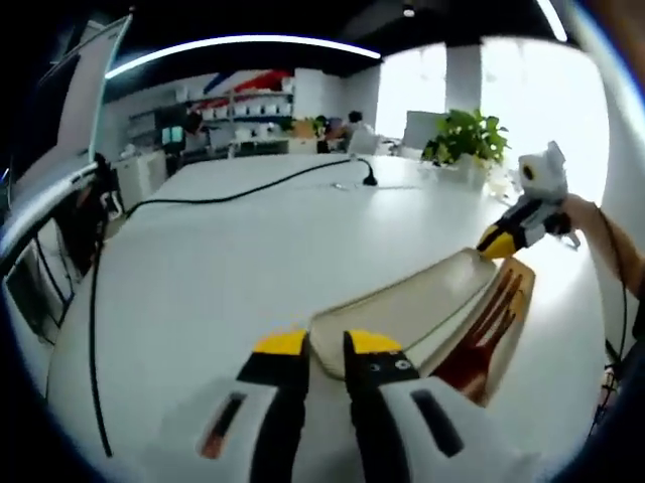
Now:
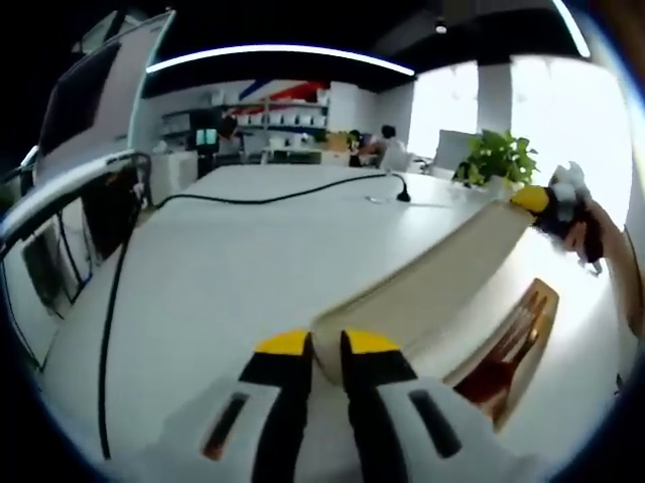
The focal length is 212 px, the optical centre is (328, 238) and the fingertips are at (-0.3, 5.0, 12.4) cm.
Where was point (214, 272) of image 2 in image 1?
[188, 275]
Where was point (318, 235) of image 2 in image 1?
[285, 228]
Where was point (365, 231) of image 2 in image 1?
[332, 220]
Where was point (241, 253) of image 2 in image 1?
[212, 253]
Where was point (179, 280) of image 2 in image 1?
[156, 287]
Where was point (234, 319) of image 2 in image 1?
[214, 321]
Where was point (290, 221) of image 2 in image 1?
[258, 216]
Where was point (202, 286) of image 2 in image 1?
[178, 291]
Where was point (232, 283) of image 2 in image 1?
[206, 284]
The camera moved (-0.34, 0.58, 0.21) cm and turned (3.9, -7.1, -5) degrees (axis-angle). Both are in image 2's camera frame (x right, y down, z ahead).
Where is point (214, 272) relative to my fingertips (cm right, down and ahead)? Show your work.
In image 1: (188, 275)
Lens distortion: too large to triangulate
Depth ≈ 17.7 cm
Right of the camera ≈ -10.8 cm
Down from the camera ≈ 3.2 cm
Offset = (right, down, depth) − fingertips = (-10.8, 3.2, 17.7) − (-0.3, 5.0, 12.4) = (-10.5, -1.8, 5.3) cm
If I closed now, would that point be between the fingertips? no
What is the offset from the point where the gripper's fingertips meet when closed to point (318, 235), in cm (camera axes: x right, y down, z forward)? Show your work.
In image 1: (285, 228)
Lens distortion: small
Corrected for the turn = (285, 228) rotated by (-3.9, 7.1, 5) degrees = (312, 240)
Shift in x = 312 − 318 = -6 px, too small to triangulate
Depth ≈ 27.0 cm
Right of the camera = (x − centre x) × depth / focal length = (318 − 328) × 27.0 / 212 = -1.3 cm
Down from the camera = (y − centre y) × depth / focal length = (235 − 238) × 27.0 / 212 = -0.4 cm
Offset = (right, down, depth) − fingertips = (-1.3, -0.4, 27.0) − (-0.3, 5.0, 12.4) = (-1.0, -5.4, 14.6) cm
If I closed now, would that point be between the fingertips? no
